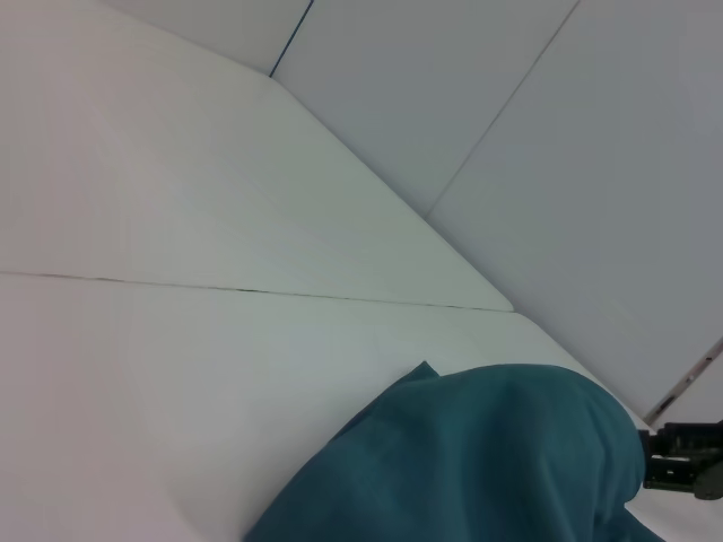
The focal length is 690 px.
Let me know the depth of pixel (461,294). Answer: 77.5 centimeters
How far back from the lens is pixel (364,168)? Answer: 100.4 centimeters
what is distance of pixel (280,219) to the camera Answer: 63.7 centimeters
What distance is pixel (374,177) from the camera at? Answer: 99.6 centimeters
